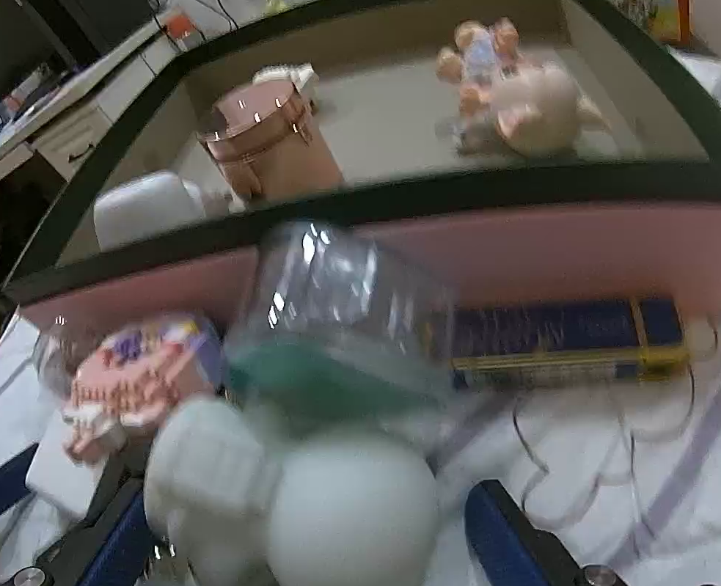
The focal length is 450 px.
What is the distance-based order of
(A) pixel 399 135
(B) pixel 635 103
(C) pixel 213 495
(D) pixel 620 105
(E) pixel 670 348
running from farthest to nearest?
(A) pixel 399 135
(D) pixel 620 105
(B) pixel 635 103
(E) pixel 670 348
(C) pixel 213 495

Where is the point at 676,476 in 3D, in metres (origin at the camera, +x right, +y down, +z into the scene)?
(0.084, 0.042, 0.089)

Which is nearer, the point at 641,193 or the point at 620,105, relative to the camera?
the point at 641,193

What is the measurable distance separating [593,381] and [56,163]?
134.0cm

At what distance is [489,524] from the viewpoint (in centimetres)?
9.1

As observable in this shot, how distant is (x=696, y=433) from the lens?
9.4 cm

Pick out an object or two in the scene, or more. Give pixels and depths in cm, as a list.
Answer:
- white toy [305,522]: 8.0 cm
- pink box [540,247]: 10.6 cm

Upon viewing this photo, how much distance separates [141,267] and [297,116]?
0.082 metres

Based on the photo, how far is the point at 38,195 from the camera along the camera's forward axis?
154.1cm

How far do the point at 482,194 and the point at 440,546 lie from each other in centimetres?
8.5

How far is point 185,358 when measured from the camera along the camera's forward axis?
0.114 m

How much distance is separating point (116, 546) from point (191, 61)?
327mm

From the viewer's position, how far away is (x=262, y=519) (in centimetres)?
8.2

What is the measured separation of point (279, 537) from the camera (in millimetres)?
80

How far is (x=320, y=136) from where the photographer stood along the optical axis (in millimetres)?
182

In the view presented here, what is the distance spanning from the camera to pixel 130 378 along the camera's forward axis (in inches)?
4.38

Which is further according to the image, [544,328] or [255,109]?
[255,109]

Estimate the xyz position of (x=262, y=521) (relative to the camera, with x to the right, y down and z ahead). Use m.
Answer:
(-0.019, 0.046, 0.082)
